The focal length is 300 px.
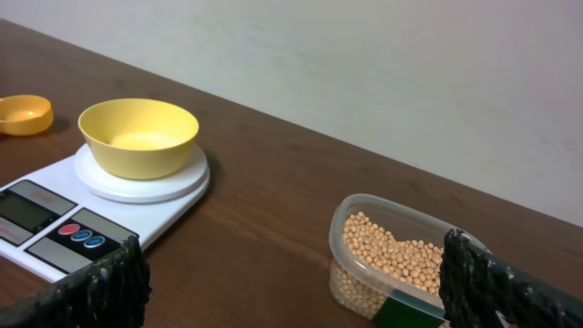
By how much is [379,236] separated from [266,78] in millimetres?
418

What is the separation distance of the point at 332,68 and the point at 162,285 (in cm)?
45.2

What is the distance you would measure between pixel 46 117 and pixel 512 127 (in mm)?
710

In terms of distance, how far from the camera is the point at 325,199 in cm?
41.9

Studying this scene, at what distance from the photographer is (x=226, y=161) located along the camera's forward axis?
0.445 m

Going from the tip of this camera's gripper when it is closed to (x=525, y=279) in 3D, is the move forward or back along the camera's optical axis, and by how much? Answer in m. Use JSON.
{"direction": "back", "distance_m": 0.029}

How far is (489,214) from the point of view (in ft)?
1.567

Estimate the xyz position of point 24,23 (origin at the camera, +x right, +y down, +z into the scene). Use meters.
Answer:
(-0.671, -0.353, 0.744)

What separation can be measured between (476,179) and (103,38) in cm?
86.3

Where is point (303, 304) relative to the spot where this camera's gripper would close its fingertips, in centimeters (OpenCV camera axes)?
(1.4, 9.6, 17.6)

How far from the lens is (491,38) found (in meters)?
0.457

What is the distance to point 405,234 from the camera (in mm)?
316

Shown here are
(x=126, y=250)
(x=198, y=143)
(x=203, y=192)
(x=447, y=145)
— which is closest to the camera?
(x=126, y=250)

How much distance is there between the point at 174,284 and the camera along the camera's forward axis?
0.857 ft

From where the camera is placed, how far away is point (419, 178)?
534 mm

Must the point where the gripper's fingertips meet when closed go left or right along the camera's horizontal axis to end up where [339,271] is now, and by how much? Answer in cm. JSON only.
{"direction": "right", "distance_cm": 4.5}

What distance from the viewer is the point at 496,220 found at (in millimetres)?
469

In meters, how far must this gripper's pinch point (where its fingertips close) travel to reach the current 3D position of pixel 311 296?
0.209

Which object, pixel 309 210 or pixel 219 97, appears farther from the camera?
pixel 219 97

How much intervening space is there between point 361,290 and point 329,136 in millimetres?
391

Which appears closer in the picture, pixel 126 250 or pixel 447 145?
pixel 126 250

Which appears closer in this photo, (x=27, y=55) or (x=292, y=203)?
(x=292, y=203)

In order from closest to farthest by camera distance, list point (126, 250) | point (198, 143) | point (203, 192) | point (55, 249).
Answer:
point (126, 250) < point (55, 249) < point (203, 192) < point (198, 143)

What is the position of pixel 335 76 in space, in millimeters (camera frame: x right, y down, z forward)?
(88, -163, 557)

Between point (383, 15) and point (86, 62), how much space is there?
0.644 m

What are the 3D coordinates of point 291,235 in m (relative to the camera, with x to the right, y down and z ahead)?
(0.003, 0.085, 0.345)

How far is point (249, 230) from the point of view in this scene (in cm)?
33.6
